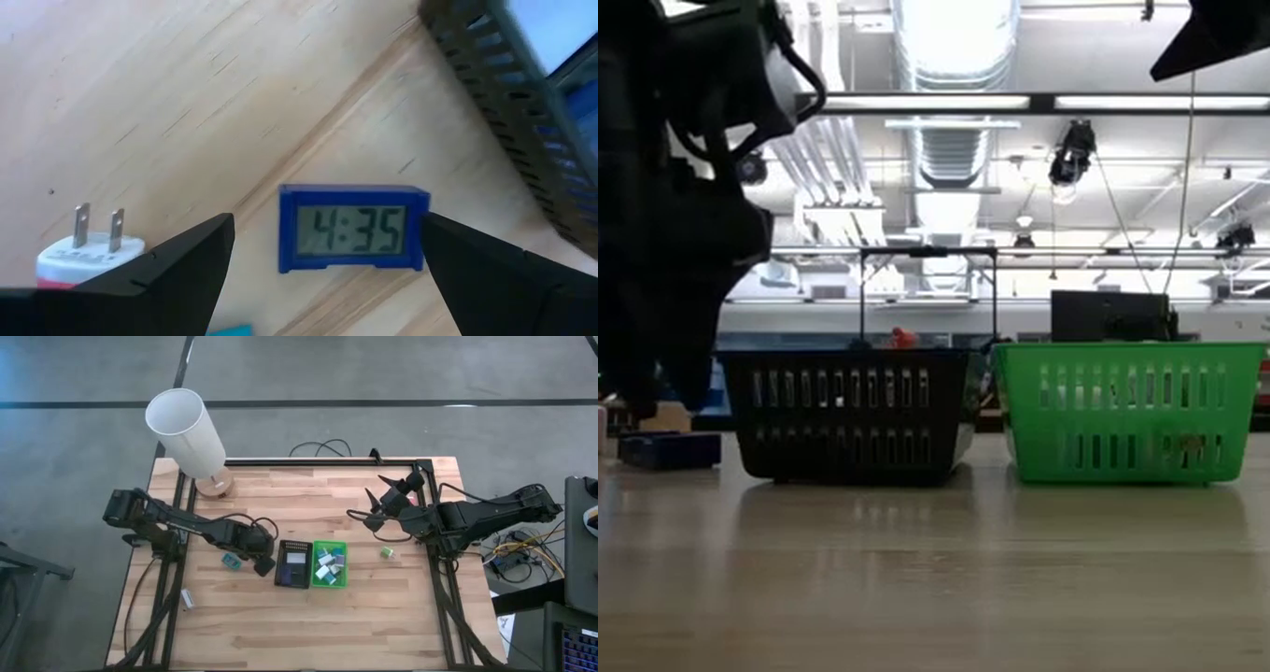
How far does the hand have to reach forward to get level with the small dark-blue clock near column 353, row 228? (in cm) 1.4
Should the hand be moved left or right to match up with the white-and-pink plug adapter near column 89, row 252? left
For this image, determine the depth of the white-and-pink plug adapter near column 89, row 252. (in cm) 10.9
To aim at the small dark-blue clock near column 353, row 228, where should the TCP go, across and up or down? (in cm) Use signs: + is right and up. [1.1, -1.1]
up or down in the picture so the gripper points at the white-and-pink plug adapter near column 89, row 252 down
